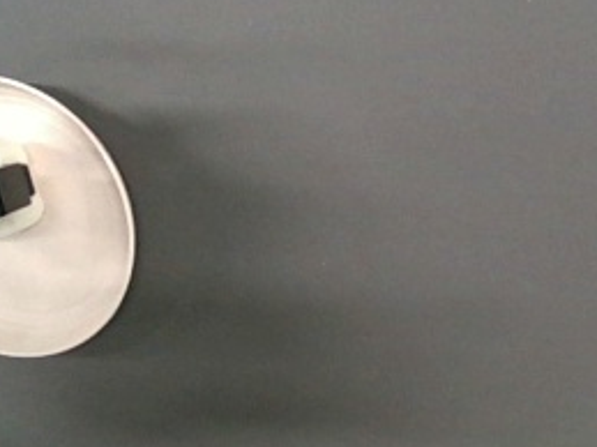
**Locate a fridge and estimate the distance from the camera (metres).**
I'd need a view that shows the fridge, and this one doesn't.

**Point to the plate.**
x=61, y=268

